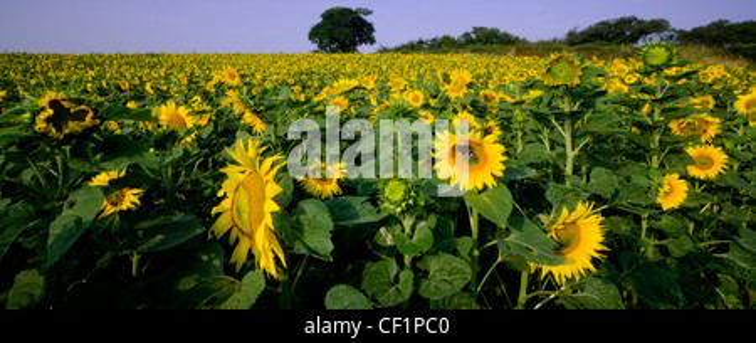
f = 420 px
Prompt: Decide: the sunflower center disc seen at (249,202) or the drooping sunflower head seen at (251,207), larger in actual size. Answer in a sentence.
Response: bigger is the drooping sunflower head

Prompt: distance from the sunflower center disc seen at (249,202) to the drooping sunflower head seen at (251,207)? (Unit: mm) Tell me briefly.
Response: Estimated: 10 mm.

